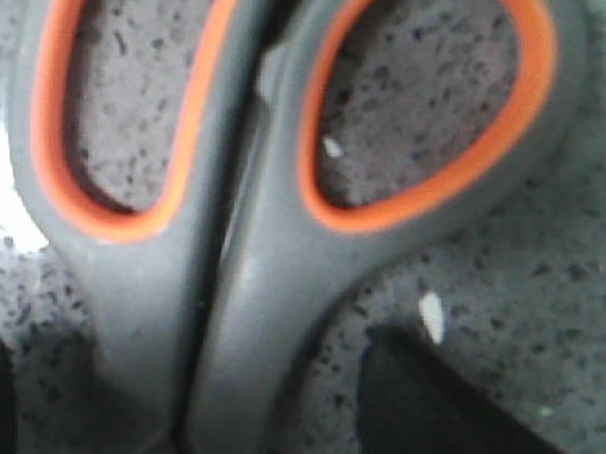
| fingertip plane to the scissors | 0.9 cm |
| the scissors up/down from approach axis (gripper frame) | 1.2 cm up |
